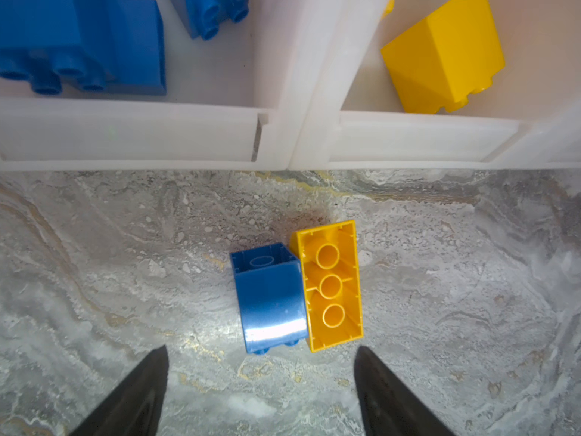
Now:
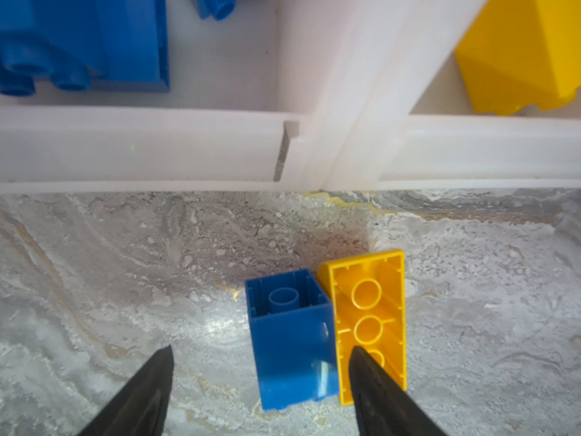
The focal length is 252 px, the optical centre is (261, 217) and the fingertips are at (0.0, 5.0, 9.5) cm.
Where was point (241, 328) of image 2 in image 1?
[227, 296]
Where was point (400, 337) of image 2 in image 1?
[356, 292]
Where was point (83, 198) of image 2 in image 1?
[90, 182]
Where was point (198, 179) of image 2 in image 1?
[191, 159]
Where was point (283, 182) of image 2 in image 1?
[258, 162]
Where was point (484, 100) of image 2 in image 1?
[411, 104]
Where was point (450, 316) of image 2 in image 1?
[399, 282]
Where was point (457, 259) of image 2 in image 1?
[402, 233]
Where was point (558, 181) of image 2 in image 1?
[462, 163]
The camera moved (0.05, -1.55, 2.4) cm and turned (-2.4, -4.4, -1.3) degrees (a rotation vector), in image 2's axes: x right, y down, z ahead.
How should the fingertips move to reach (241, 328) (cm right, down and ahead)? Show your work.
Match in image 1: (227, 296)
Lens distortion: small
Without the rotation = (227, 296) rotated by (2.4, 4.4, 1.3) degrees = (245, 283)
Shift in y = 283 - 328 = -45 px
Pixels from centre = 283 - 217 = 66 px
Depth = (focal length × move down - pixels from centre × move ahead) / shift = (252 × (-1.55) - 66 × 2.4) / (-45) = (-390.6 - 158.4) / (-45) = -549 / (-45) = 12.2 cm
Right of the camera ≈ -0.9 cm
Down from the camera ≈ 5.1 cm
Offset = (right, down, depth) - fingertips = (-0.9, 5.1, 12.2) - (0.0, 5.0, 9.5) = (-0.9, 0.1, 2.7) cm
Would closing now pinch that exact spot? no
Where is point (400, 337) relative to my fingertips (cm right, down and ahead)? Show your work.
Match in image 1: (356, 292)
Lens distortion: small
Without the rotation = (356, 292) rotated by (2.4, 4.4, 1.3) degrees = (376, 285)
Shift in y = 285 - 337 = -52 px
Pixels from centre = 285 - 217 = 68 px
Depth = (focal length × move down - pixels from centre × move ahead) / shift = (252 × (-1.55) - 68 × 2.4) / (-52) = (-390.6 - 163.2) / (-52) = -553.8 / (-52) = 10.6 cm
Right of the camera ≈ 5.8 cm
Down from the camera ≈ 4.8 cm
Offset = (right, down, depth) - fingertips = (5.8, 4.8, 10.6) - (0.0, 5.0, 9.5) = (5.8, -0.2, 1.1) cm
Would closing now pinch that exact spot? no
